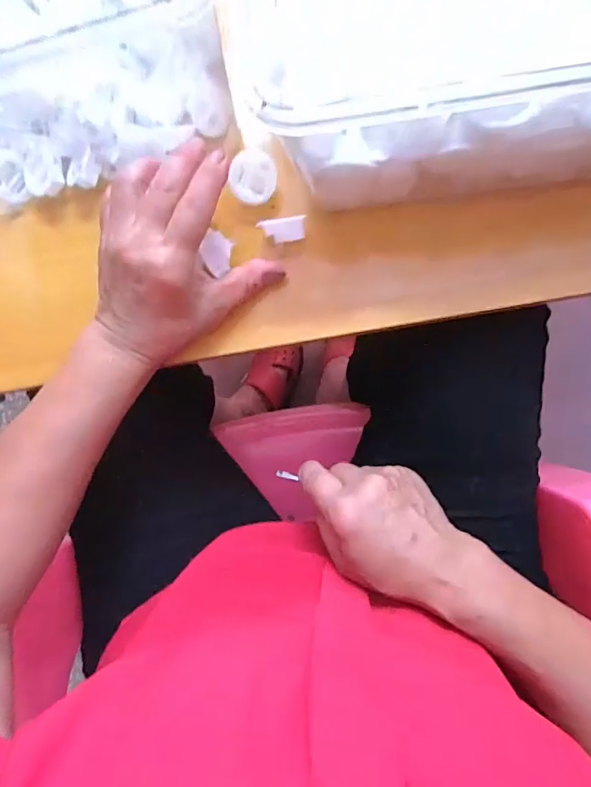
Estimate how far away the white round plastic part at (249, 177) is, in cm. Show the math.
Edges: (253, 148), (253, 206)
Real span ≈ 4.0 cm
Apparent span = 206 − 148 = 58 px
Focal length ≈ 480 px
Depth = focal length × real span ÷ apparent span = 480 × 4.0 ÷ 58 = 33.1 cm
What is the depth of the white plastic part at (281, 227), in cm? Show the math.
Edges: (256, 226), (306, 219)
Real span ≈ 3.4 cm
Apparent span = √((306 − 256)² + (226 − 219)²) = 50 px
Depth = focal length × real span ÷ apparent span = 480 × 3.4 ÷ 50 = 32.6 cm
